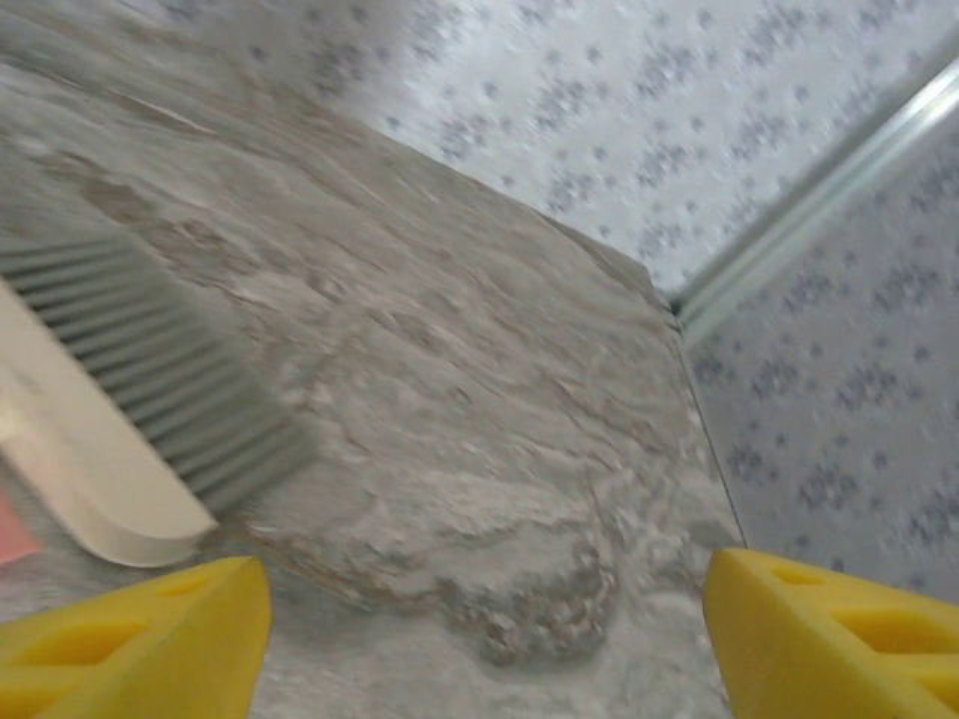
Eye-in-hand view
Input: Along the approach vector, what's the offset from the TCP to the cream brush seen at <137, 405>?
Output: 150 millimetres
